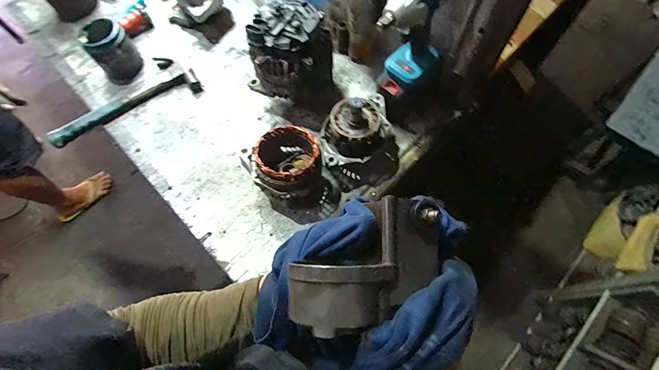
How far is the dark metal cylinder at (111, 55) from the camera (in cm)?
73.9
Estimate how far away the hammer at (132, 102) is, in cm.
72.9
